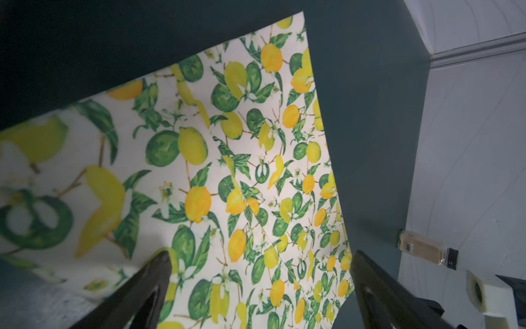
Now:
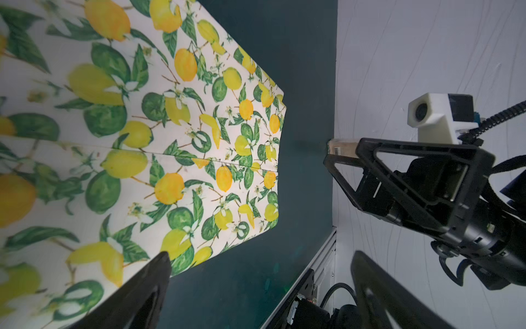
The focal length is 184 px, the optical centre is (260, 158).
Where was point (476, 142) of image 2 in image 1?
out of view
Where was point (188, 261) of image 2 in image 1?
out of view
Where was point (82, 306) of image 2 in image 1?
out of view
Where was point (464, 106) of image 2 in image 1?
moved
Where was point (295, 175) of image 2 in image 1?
hidden
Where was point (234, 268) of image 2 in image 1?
out of view
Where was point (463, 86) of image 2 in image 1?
out of view
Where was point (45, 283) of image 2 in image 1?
out of view
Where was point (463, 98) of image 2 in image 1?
moved
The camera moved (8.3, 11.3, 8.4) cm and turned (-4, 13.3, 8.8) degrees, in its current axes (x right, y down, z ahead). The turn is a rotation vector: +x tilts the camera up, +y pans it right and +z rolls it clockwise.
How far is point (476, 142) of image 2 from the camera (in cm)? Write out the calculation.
Same point in image 1: out of view, so can't triangulate
Depth by eye ≈ 18.4 cm
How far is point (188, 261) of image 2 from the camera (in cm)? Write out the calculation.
Same point in image 1: out of view, so can't triangulate
Depth by eye ≈ 17.2 cm
